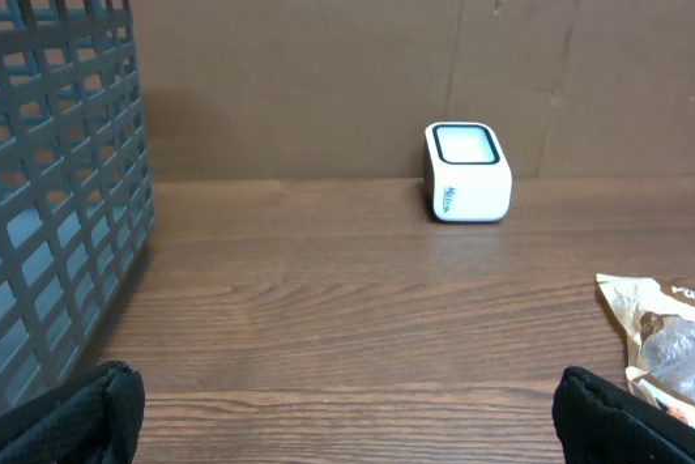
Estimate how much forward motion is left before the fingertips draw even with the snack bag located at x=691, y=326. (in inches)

About 6.5 inches

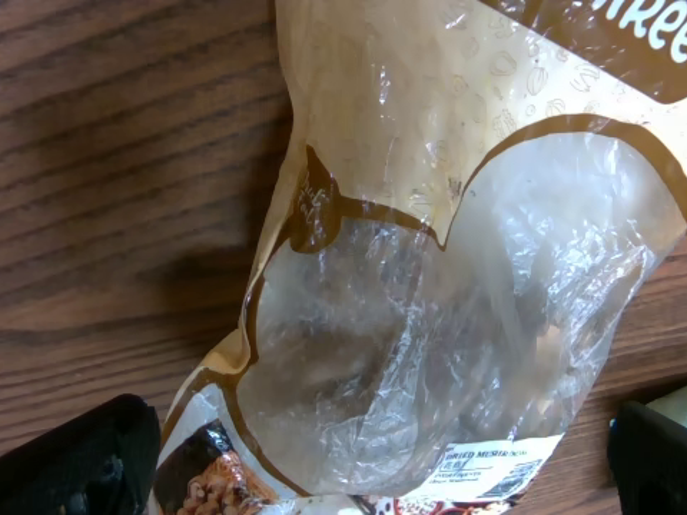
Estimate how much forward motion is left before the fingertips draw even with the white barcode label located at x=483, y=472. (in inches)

About 1.0 inches

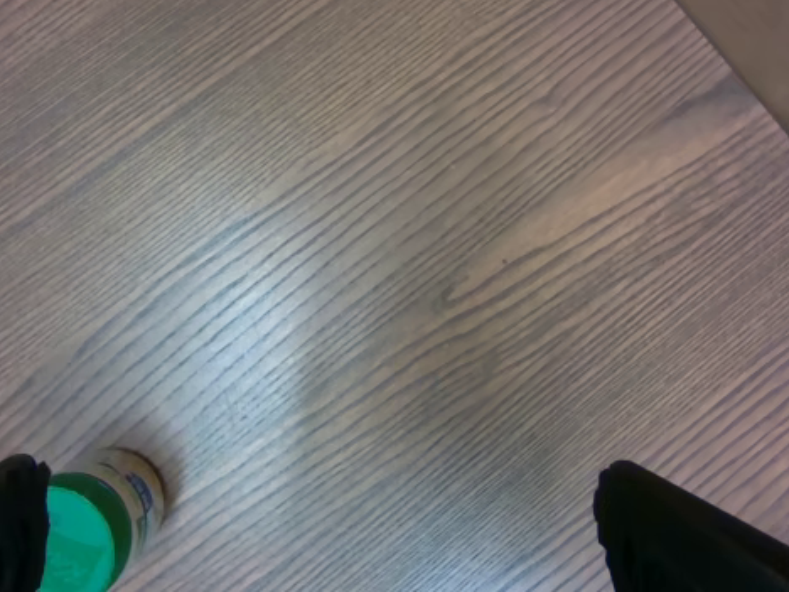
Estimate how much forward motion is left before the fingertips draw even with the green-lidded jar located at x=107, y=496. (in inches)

About 5.2 inches

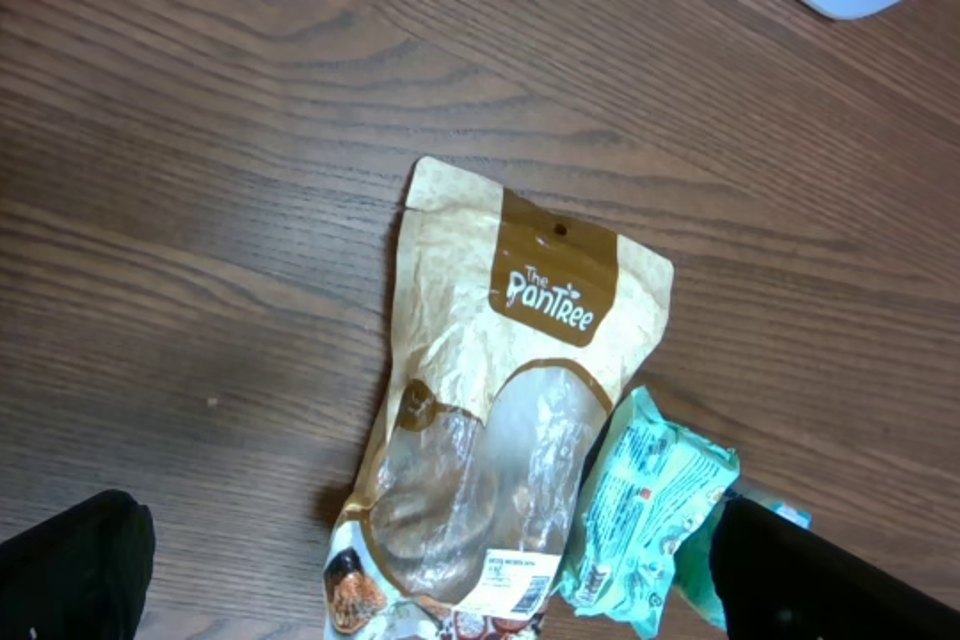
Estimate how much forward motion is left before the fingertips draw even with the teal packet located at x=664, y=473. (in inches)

About 6.3 inches

